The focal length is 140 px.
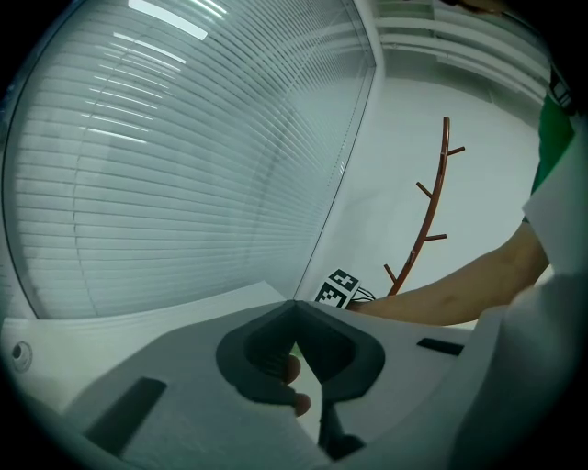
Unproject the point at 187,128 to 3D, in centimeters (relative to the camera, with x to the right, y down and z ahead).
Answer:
(-19.4, -19.3, 17.9)

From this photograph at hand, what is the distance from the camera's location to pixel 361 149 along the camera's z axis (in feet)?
2.369

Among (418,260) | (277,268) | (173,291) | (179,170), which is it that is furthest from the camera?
(418,260)

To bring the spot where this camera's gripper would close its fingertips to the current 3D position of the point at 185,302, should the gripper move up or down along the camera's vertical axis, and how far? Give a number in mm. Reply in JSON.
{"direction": "down", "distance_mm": 135}

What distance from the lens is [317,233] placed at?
796 mm

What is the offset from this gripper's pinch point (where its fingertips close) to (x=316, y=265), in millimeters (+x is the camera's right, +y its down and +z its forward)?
(134, 155, 756)

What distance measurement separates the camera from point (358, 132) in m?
0.713

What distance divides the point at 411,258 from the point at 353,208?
16.67 inches

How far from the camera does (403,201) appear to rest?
0.680m

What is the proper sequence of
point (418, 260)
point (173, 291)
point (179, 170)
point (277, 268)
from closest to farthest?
point (179, 170) < point (173, 291) < point (277, 268) < point (418, 260)

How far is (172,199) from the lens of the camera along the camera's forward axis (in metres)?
0.212

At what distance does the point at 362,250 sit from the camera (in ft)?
2.544

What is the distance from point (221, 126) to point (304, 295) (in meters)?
0.965

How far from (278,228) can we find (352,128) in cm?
71.5

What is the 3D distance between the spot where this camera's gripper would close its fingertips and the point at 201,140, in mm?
315

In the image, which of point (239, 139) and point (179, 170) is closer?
point (179, 170)

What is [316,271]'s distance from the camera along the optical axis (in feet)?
2.853

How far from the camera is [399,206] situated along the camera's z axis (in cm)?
69.2

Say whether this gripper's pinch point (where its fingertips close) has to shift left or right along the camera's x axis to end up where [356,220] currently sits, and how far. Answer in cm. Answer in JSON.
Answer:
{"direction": "right", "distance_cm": 35.5}

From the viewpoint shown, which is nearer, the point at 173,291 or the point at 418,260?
the point at 173,291

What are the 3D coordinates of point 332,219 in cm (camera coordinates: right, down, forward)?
(22.8, -8.2, 81.4)

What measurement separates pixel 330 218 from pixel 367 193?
272 mm

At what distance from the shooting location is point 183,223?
245 mm

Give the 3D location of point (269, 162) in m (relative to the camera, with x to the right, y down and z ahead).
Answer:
(-0.068, -0.199, 0.356)

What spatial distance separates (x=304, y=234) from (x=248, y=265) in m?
0.324

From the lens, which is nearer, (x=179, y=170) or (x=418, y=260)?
(x=179, y=170)

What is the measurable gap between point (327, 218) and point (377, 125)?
2.312ft
